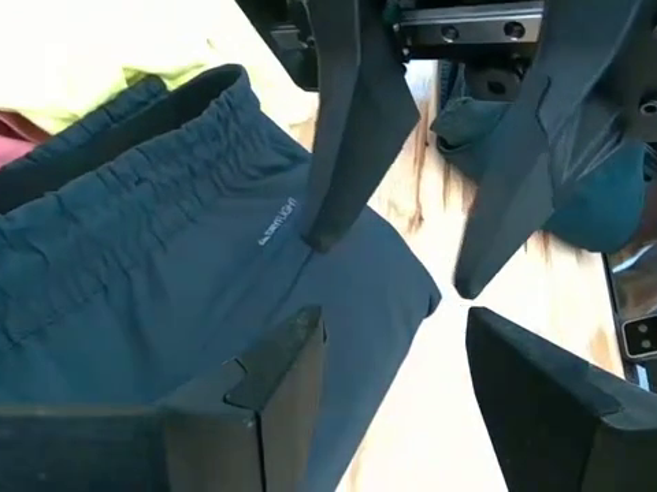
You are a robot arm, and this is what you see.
end effector lateral offset to the elastic waistband near (119,178) ... left 12.3 cm
the elastic waistband near (119,178) distance along gripper axis ... 11.2 cm
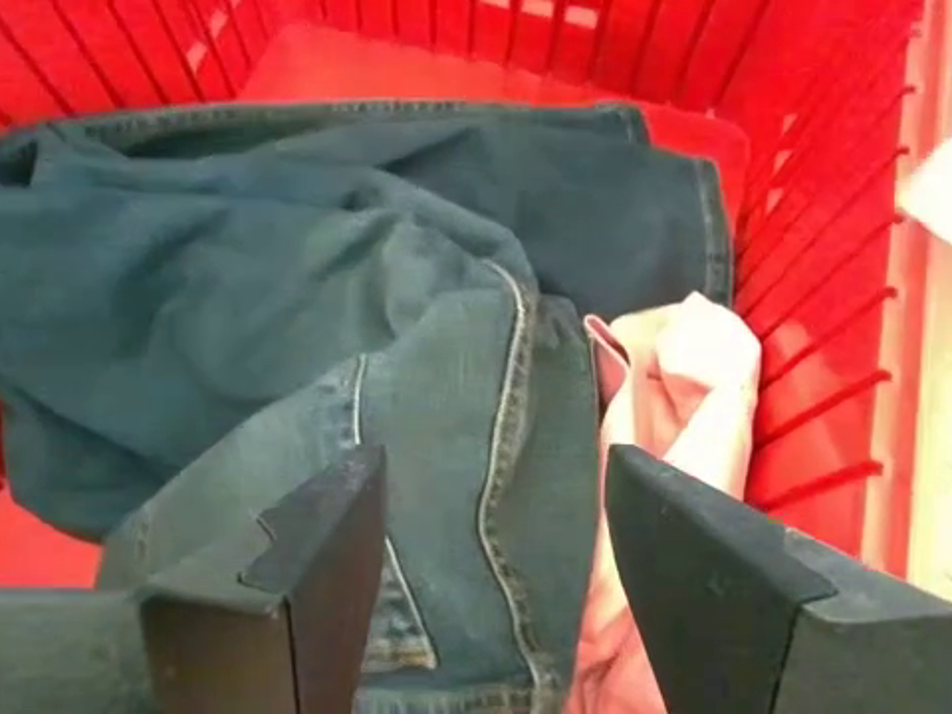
end effector lateral offset to the pink cloth near (673,419) ... right 10.2 cm
the pink cloth near (673,419) distance along gripper axis ... 18.6 cm
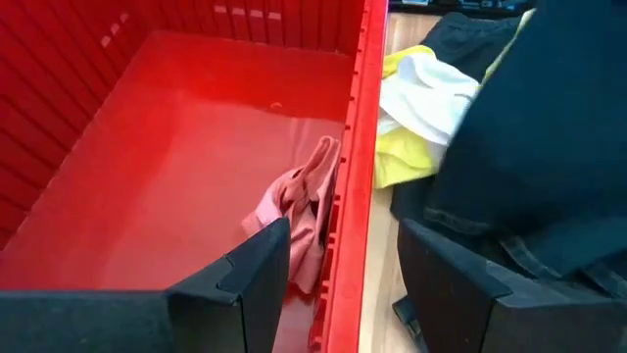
end effector lateral offset to the pink cloth near (299,201) ... left 2.8 cm
the pink cloth near (299,201) distance along gripper axis ... 20.0 cm
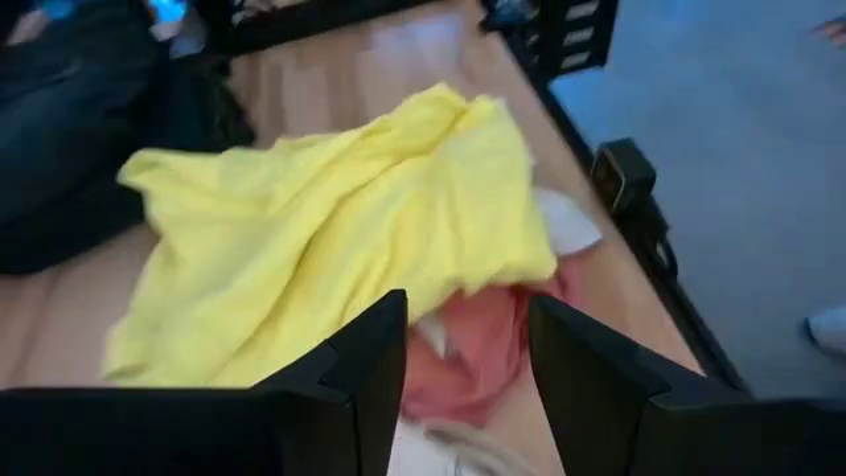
end effector lateral offset to the pink cloth near (476,336) ... right 2.3 cm
the pink cloth near (476,336) distance along gripper axis ... 15.6 cm
